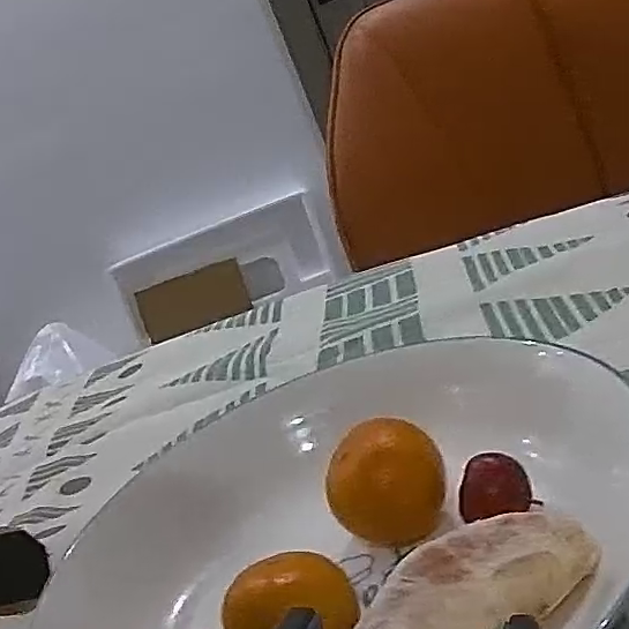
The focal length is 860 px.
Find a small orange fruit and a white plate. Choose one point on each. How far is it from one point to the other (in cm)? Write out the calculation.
Small orange fruit: at (386, 477), depth ≈ 27.2 cm
White plate: at (239, 492), depth ≈ 32.7 cm
Gap in the image plane ≈ 5.9 cm
Depth gap = 32.7 − 27.2 = 5.5 cm
Straight-line distance = √(gap in the image plane² + depth gap²) = √(5.9² + 5.5²) = 8.1 cm
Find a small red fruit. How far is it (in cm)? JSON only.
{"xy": [495, 487], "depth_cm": 26.6}
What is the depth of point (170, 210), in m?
1.733
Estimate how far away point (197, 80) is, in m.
1.601
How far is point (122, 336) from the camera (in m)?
1.864
